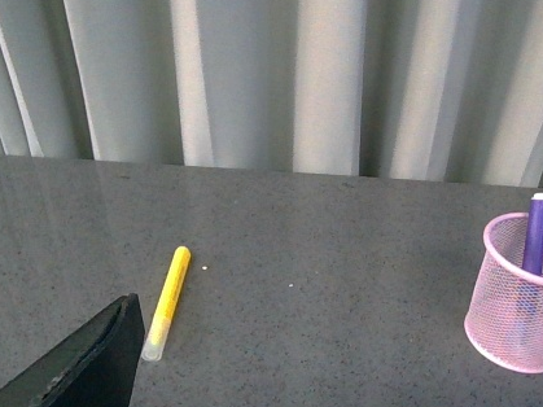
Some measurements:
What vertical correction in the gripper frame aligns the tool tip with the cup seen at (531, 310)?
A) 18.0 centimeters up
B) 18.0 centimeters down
B

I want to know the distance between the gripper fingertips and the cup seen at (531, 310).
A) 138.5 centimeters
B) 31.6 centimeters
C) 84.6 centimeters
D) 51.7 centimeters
B

